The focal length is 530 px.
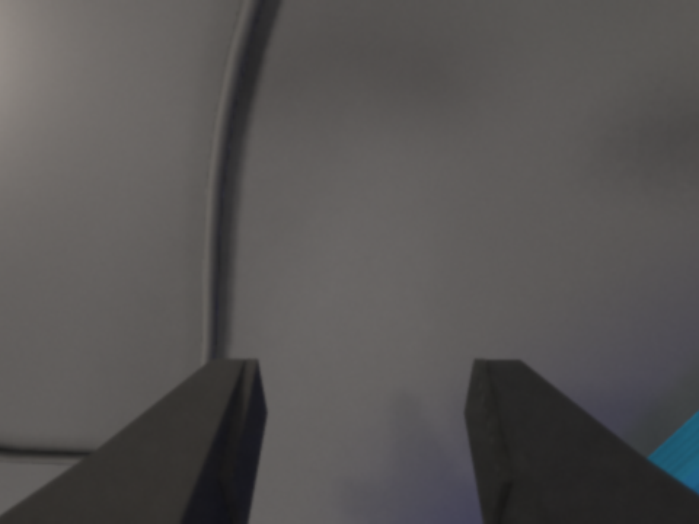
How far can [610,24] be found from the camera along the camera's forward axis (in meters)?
0.124

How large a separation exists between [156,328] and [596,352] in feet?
0.503

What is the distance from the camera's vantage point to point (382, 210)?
0.154 m

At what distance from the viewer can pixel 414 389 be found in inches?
7.85

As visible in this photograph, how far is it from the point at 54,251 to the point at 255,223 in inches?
2.41

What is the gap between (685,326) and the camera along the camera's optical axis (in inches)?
7.13

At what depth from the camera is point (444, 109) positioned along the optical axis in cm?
13.6

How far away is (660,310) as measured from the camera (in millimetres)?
177

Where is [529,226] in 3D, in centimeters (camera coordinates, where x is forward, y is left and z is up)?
(15.7, -5.3, 1.1)

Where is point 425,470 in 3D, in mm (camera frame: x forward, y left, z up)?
(230, -33, -90)

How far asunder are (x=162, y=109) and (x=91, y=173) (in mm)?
29

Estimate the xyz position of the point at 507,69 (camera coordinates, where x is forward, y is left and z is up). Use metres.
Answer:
(0.130, -0.039, 0.047)

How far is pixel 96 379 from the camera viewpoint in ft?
0.640

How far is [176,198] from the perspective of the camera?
15.2 centimetres

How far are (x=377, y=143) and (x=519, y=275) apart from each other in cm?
6.4

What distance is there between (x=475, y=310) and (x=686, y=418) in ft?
0.361

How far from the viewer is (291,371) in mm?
193
